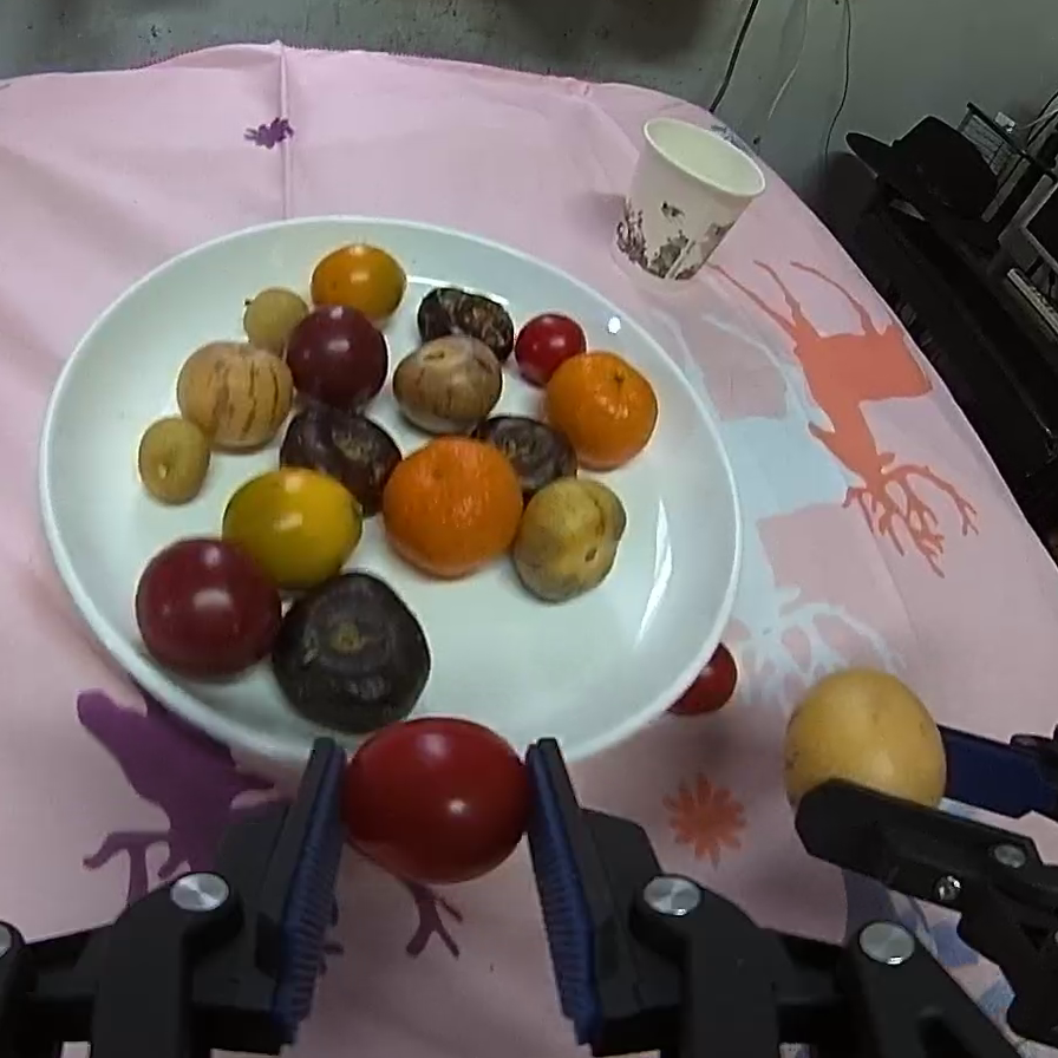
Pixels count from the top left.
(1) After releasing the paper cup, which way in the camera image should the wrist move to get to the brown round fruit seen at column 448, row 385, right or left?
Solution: left
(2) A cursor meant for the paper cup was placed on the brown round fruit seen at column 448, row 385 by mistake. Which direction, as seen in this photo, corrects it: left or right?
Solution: right
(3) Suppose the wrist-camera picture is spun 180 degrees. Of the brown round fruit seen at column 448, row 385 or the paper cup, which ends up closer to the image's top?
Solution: the brown round fruit
